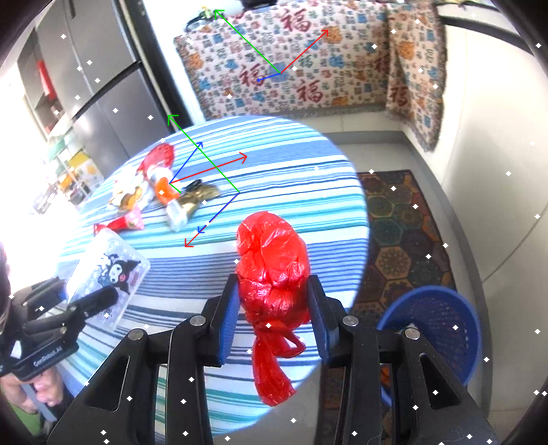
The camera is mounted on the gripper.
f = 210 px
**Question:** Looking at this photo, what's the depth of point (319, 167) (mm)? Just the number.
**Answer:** 279

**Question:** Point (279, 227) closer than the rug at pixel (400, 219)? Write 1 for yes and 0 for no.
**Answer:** 1

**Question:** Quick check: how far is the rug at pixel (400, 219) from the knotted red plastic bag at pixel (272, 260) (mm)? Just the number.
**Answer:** 772

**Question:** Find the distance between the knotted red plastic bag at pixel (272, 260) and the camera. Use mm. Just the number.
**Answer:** 116

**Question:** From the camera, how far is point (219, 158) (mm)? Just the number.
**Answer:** 355

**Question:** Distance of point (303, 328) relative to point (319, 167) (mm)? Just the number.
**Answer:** 208

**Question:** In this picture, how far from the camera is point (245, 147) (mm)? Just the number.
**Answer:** 362

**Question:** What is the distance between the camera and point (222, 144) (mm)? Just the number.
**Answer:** 390

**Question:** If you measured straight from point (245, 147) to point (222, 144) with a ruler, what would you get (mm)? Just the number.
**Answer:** 60

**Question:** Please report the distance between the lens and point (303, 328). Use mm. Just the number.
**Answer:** 156

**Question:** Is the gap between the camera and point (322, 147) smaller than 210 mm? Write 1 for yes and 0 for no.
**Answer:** 0

